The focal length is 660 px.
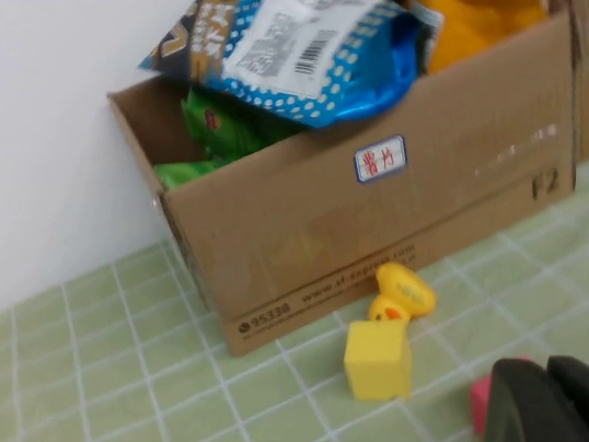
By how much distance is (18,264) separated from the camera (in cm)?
59.6

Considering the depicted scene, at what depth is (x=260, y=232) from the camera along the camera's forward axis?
0.429 meters

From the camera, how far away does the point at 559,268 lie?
1.557 feet

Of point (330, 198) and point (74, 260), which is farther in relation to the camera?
point (74, 260)

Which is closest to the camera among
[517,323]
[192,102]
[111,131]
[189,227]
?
[189,227]

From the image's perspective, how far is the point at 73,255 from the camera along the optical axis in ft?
2.005

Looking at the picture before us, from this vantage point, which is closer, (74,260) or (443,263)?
(443,263)

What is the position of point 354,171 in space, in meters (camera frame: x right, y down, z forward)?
(0.039, -0.033, 0.437)

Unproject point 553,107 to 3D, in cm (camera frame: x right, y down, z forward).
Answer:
(18.0, -7.9, 47.0)

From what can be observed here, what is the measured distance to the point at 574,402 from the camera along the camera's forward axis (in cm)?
9.3

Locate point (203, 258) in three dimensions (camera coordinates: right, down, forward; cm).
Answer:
(-5.9, 2.4, 42.1)

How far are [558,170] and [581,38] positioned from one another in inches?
3.73

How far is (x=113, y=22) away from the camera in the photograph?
533mm

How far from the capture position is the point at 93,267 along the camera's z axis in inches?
24.50

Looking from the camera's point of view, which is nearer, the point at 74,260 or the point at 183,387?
the point at 183,387

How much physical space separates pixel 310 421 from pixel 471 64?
0.251m

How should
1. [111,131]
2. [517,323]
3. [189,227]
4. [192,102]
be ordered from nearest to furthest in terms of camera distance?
[189,227] → [517,323] → [192,102] → [111,131]

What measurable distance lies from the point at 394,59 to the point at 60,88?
0.937 ft

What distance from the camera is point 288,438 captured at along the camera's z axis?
16.13 inches

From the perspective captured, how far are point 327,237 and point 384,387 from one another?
10.7cm

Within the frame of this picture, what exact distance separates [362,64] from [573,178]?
0.722 ft

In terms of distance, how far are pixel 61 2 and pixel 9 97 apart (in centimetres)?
8.7

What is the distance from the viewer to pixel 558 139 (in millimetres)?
488
